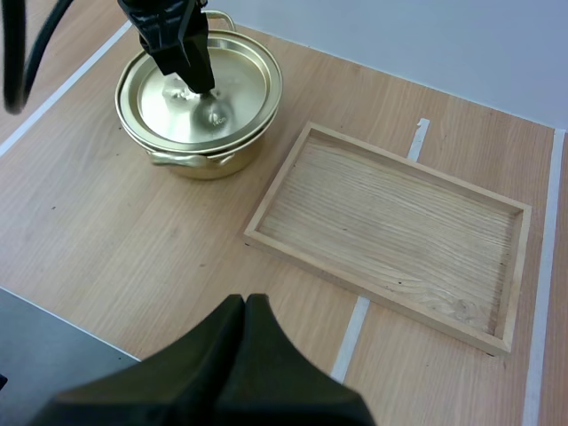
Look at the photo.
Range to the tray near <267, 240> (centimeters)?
33.4 cm
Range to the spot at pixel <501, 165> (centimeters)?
41.1 cm
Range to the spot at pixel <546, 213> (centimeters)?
38.3 cm
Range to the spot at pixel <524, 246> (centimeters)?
33.8 cm
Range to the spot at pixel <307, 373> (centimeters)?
6.5 cm
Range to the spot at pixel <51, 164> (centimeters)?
39.4 cm
